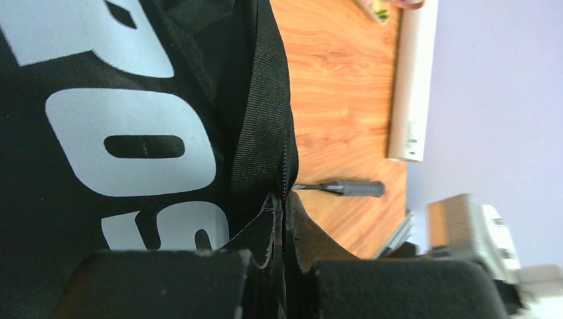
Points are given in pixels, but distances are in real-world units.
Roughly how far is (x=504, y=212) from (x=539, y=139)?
7.27 inches

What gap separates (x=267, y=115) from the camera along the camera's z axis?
0.136 m

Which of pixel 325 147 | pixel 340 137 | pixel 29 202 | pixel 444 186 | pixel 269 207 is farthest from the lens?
pixel 444 186

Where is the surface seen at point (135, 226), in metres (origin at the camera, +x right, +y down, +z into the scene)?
(-0.094, 0.040, 0.178)

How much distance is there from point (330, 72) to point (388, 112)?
0.255 meters

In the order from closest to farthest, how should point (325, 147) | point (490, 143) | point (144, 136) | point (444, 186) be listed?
point (144, 136) → point (325, 147) → point (490, 143) → point (444, 186)

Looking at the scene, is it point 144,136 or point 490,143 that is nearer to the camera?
point 144,136

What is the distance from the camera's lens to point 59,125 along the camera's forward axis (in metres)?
0.146

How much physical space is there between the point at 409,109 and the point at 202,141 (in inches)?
18.89

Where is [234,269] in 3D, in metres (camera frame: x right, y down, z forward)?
(-0.006, 0.012, 0.032)

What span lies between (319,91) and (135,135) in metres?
0.243

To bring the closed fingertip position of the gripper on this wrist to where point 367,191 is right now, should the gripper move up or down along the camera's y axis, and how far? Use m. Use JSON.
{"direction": "down", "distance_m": 0.029}

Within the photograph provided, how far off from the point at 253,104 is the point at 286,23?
0.204m

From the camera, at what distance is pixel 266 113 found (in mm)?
136

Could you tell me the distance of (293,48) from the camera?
313mm

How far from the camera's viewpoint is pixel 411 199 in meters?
0.802

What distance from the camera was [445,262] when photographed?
0.033m

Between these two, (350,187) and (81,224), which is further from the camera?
(350,187)

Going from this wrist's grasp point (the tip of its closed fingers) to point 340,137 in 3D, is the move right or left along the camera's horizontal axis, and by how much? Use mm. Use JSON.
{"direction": "right", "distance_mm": 79}

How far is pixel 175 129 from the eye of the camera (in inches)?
7.43

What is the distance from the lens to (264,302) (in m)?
0.056

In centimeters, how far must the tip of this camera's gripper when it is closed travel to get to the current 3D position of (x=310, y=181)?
21.3

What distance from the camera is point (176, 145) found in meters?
0.190

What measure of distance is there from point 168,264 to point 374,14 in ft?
1.764

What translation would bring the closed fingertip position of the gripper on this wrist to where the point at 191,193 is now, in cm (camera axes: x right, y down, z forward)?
(-6.5, 0.4, 5.2)

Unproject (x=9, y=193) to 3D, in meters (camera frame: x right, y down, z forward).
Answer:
(-0.130, 0.014, 0.133)
